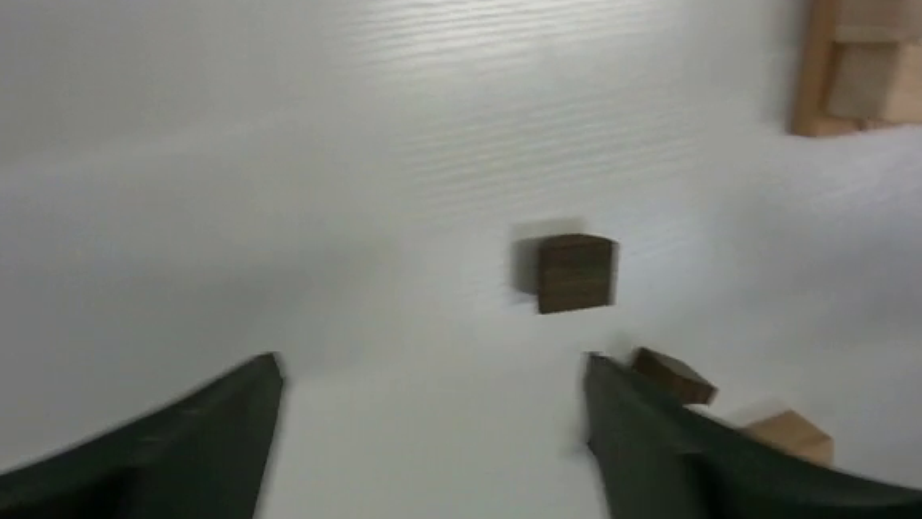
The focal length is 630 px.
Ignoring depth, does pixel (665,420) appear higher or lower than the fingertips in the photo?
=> lower
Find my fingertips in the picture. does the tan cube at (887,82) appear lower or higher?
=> higher
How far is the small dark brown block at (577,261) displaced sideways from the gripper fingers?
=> 5.8 cm right
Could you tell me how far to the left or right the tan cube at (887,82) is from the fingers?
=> 17.7 cm right
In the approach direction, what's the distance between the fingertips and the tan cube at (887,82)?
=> 13.6 cm
